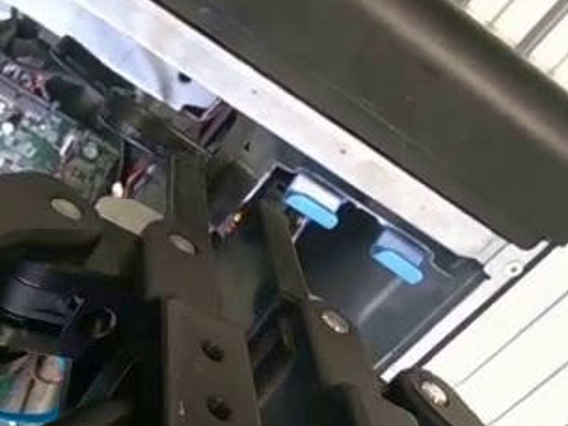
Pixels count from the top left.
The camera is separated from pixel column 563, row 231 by 20.8 centimeters.
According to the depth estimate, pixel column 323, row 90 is 18.6 centimeters from the camera.
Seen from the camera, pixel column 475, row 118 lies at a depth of 19.3 centimeters.
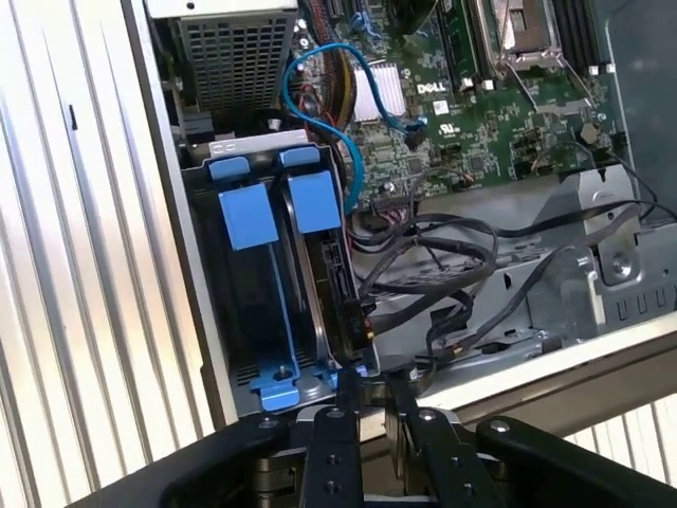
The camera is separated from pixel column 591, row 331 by 22.9 centimeters.
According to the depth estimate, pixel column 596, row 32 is 39.8 centimeters from the camera.
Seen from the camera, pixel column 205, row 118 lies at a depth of 19.8 centimeters.
